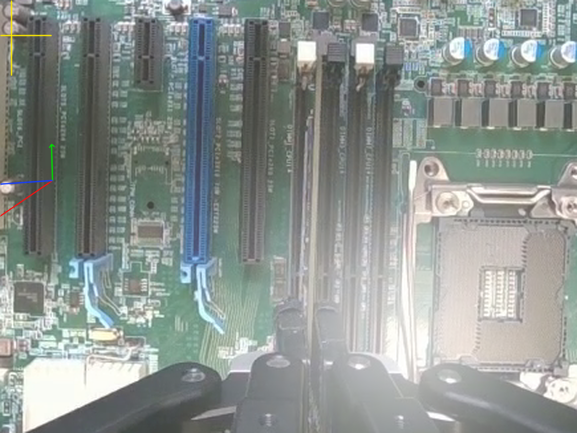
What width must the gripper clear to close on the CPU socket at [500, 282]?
1.9 inches

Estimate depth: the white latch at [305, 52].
7.2 inches

